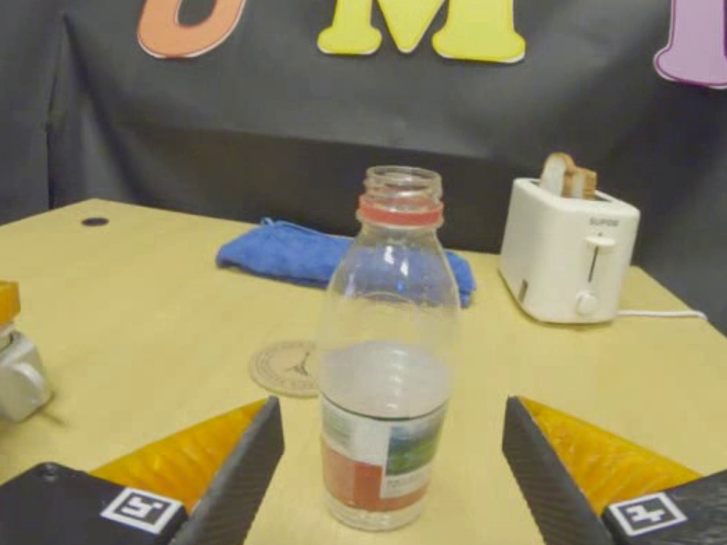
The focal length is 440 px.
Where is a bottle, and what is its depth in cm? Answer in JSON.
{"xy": [389, 329], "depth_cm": 15.9}
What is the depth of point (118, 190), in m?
0.905
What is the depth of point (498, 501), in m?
0.221
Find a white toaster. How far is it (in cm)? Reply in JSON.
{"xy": [568, 236], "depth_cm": 47.5}
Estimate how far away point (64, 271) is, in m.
0.485
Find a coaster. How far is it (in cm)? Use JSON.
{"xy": [278, 364], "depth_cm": 36.2}
